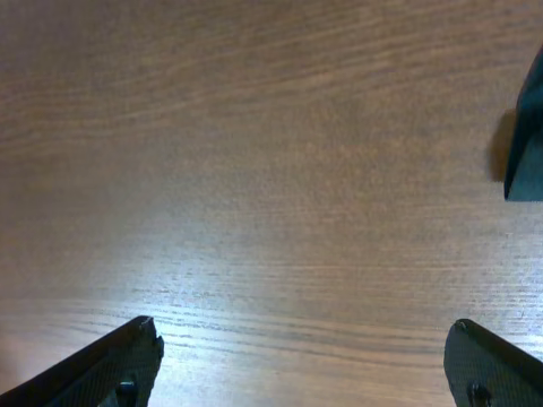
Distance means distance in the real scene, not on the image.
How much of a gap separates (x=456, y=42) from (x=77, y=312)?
0.358 metres

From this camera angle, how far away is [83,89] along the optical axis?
0.861 ft

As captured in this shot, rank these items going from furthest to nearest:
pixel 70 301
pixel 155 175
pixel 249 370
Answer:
pixel 70 301 > pixel 249 370 > pixel 155 175

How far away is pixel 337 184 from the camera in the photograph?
0.209 metres

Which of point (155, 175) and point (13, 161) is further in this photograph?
point (13, 161)

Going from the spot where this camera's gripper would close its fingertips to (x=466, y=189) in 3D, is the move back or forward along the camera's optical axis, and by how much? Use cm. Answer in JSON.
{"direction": "forward", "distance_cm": 8.7}

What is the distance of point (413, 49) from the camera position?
173 millimetres

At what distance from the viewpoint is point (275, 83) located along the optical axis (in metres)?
0.206

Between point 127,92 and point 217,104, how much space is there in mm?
68

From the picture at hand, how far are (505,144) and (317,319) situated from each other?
0.153 m

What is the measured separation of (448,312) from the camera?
0.204 m

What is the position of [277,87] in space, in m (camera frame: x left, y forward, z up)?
(-0.004, 0.206, 0.065)

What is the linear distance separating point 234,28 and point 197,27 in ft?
0.080

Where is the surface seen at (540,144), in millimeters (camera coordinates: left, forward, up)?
(-116, 148, 26)

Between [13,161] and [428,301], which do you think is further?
[13,161]

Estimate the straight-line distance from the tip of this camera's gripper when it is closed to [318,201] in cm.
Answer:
12.8

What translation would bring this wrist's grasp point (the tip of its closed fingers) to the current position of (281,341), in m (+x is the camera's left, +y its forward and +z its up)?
(0.001, 0.165, -0.063)

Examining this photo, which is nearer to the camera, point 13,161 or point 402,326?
point 402,326

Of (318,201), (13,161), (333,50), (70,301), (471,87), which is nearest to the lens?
(471,87)

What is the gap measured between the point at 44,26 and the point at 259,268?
219mm

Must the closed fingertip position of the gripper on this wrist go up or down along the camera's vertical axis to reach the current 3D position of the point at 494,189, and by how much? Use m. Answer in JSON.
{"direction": "up", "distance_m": 0.042}

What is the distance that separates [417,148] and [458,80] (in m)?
0.037

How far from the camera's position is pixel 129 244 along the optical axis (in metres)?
0.289

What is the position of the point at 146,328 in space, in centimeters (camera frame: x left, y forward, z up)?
(3.0, 9.0, -3.0)

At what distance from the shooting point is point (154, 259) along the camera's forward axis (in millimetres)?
283

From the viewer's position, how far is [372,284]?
21.8cm

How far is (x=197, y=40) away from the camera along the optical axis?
217 millimetres
